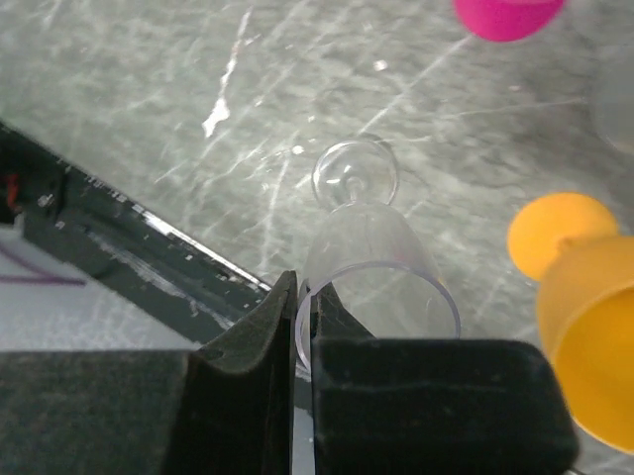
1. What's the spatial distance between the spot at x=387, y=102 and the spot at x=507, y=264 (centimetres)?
16.1 centimetres
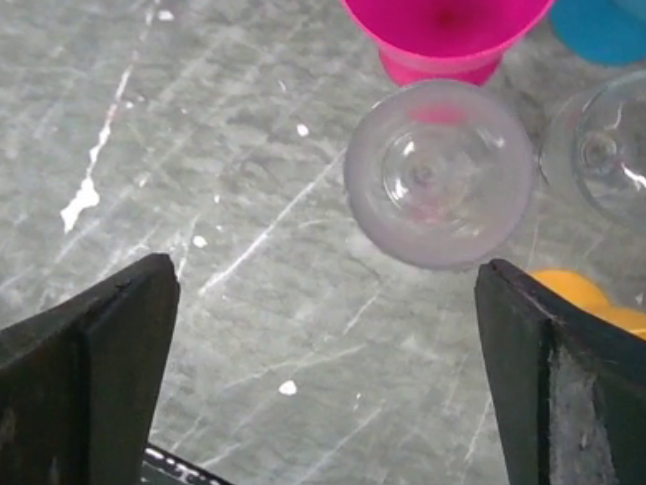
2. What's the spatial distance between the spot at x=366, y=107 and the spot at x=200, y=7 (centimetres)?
12.0 centimetres
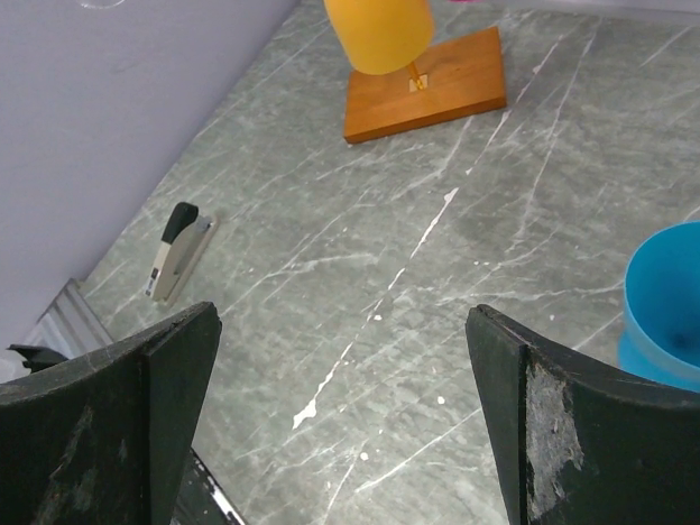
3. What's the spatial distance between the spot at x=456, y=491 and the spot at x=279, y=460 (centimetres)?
19.0 centimetres
